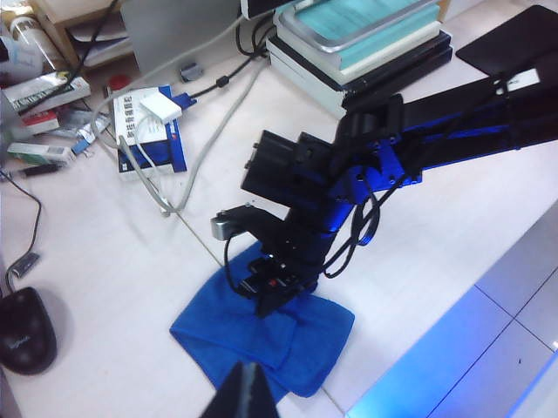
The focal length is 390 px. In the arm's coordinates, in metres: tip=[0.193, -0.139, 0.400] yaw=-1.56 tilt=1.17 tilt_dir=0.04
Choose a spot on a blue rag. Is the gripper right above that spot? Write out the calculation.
Blue rag: at (297, 343)
Where the gripper would land: below the image
Offset right in the image: about 0.006 m
Offset up in the image: about 0.137 m
Image right, in the arm's axes = (cos(yaw), sin(yaw)) = (cos(-1.56), sin(-1.56)) = (0.011, -1.000)
Image up, in the arm's axes = (-sin(yaw), cos(yaw)) = (1.000, 0.011)
Move = offset right * image right + offset up * image up = 0.006 * (0.011, -1.000) + 0.137 * (1.000, 0.011) = (0.137, -0.004) m
New position = tip + move = (0.193, -0.139) + (0.137, -0.004) = (0.330, -0.143) m
Length of the move = sqrt(0.137^2 + (-0.004)^2) = 0.137 m
Lined up (within 0.02 m)? 0.137 >= 0.02, so no
